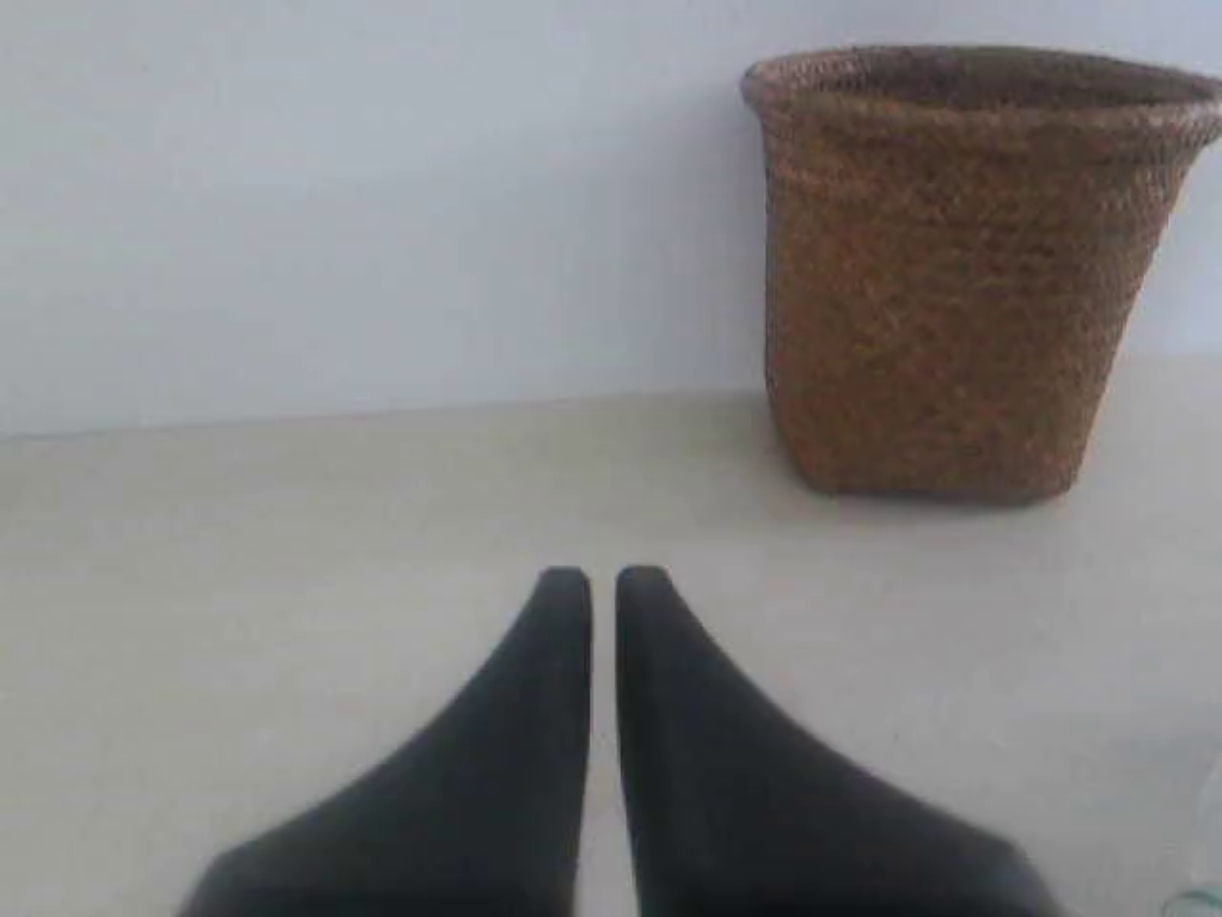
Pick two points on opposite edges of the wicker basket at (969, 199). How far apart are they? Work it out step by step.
Actual size ≈ 29.0 cm
Opposite edges: (974, 497), (983, 48)
Size in pixels = √((983 - 974)² + (497 - 48)²) = 449 px
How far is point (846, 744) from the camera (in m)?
0.389
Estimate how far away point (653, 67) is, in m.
0.602
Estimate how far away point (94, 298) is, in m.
0.612
